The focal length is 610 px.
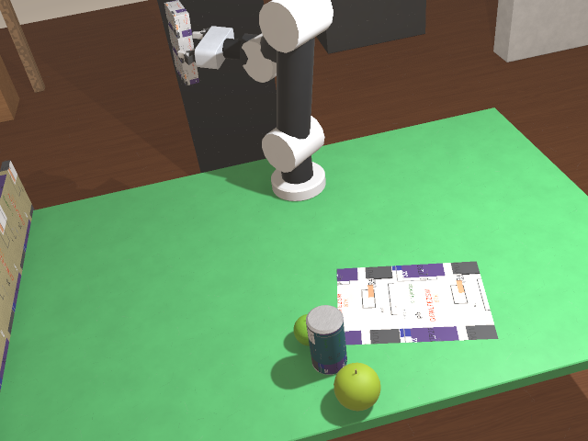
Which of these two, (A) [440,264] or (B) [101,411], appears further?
(A) [440,264]

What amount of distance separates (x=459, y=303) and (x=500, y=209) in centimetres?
32.1

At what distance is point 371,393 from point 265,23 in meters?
0.757

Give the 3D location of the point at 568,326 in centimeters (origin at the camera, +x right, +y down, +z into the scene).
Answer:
(51.1, 19.8, 114.0)

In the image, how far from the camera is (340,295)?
1267 millimetres

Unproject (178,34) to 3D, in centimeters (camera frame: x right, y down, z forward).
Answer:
(-28.2, -45.5, 149.4)

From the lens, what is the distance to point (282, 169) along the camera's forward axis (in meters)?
1.493

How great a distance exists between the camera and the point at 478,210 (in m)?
1.426

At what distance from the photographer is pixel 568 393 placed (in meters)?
1.807

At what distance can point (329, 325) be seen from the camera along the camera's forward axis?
104.8cm

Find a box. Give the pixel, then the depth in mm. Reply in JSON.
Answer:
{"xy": [181, 39], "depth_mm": 1506}

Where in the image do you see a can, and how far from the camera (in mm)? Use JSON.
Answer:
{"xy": [326, 339], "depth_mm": 1050}

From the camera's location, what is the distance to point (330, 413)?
105.4cm

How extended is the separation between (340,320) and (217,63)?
0.761 meters

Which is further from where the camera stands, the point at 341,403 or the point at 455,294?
the point at 455,294

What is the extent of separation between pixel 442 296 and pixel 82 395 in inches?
28.49

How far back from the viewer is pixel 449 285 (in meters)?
1.254

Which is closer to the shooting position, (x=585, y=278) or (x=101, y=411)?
(x=101, y=411)

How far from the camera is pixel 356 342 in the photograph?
1168mm
